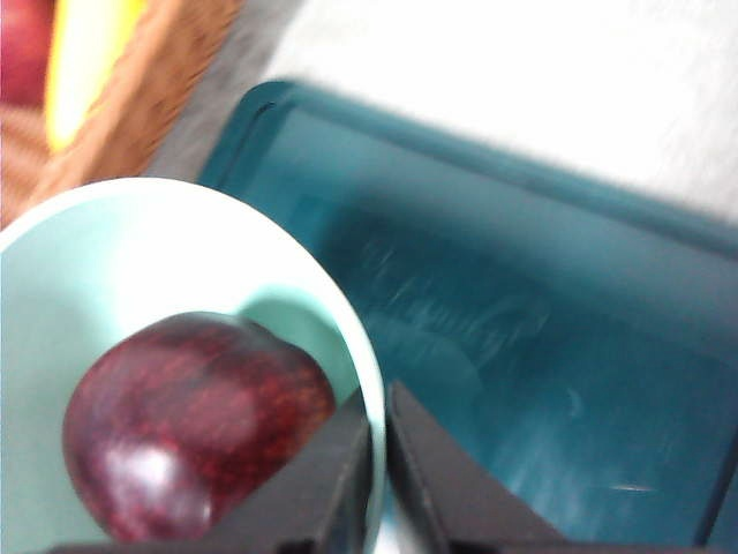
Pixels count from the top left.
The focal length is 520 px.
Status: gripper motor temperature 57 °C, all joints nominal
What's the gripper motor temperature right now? 57 °C
How far is the spot at [158, 380] from where the picture was taken (meters)? 0.121 meters.
whats closer to the camera the plum located at [189, 420] or the spot at [709, 394] The plum located at [189, 420].
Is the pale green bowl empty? No, there's a fruit inside
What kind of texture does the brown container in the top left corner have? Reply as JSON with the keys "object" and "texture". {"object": "brown container", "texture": "woven"}
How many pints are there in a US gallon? 8 pints
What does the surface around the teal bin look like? It is a pale, whitish-grey surface.
